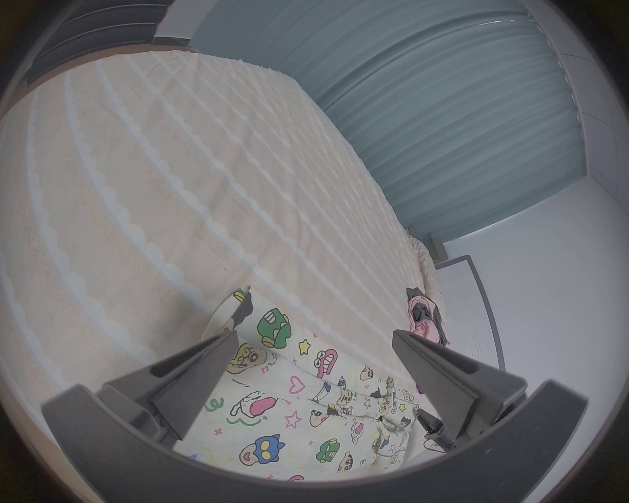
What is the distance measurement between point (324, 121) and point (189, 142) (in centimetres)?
82.3

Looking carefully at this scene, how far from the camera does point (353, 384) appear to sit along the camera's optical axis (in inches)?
10.46

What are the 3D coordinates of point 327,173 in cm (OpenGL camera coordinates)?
(4.0, 24.4, -50.4)

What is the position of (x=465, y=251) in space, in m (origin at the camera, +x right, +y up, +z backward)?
(1.511, 0.005, -1.363)

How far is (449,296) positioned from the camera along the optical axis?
1.18 metres

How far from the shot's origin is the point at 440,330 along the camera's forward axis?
584 mm

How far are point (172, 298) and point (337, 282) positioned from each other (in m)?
0.28

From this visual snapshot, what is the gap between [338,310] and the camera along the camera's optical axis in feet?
1.02

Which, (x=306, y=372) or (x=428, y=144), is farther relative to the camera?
(x=428, y=144)

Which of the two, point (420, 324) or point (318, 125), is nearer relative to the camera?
point (420, 324)

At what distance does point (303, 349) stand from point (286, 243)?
0.16 m

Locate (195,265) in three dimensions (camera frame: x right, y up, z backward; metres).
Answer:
(-0.128, -0.015, -0.160)

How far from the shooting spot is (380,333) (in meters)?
0.40

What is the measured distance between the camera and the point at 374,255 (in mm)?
548

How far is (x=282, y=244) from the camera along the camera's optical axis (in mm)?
266

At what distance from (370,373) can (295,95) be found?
1088mm

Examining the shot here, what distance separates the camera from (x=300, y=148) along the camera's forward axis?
438mm

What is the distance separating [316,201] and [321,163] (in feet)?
0.64

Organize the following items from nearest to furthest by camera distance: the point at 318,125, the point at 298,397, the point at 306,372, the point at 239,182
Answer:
the point at 298,397
the point at 306,372
the point at 239,182
the point at 318,125

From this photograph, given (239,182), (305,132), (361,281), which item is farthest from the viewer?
(305,132)

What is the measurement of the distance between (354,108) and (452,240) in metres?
1.61

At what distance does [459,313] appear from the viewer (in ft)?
3.45
